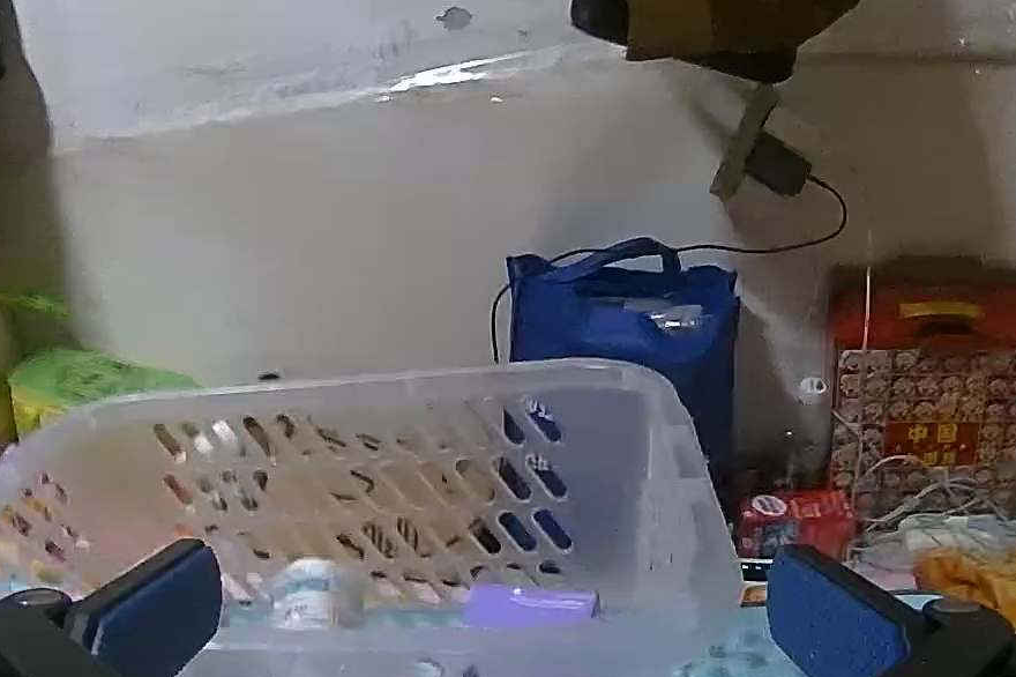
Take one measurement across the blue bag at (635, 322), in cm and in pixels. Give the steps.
Real span ≈ 29.3 cm
Opposite edges: (510, 257), (733, 374)
Apparent span = √((733 - 510)² + (374 - 257)²) = 252 px
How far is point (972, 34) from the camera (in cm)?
81.6
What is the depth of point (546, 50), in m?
0.932
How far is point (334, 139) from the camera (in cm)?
101.3
